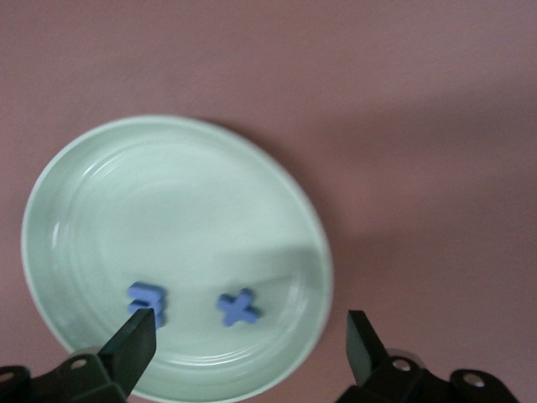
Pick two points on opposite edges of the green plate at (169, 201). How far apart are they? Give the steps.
True size: about 19.6 cm
Edge pixels: (44, 171), (313, 346)
Apparent size = sqrt((313 - 44)^2 + (346 - 171)^2) = 321 px
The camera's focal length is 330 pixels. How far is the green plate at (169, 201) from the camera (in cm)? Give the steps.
Distance = focal length * true size / apparent size = 330 * 19.6 / 321 = 20.1 cm
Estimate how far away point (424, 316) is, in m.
0.22
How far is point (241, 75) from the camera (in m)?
0.19
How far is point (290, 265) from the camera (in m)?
0.21
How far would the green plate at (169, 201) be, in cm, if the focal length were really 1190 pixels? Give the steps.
Distance = focal length * true size / apparent size = 1190 * 19.6 / 321 = 72.7 cm
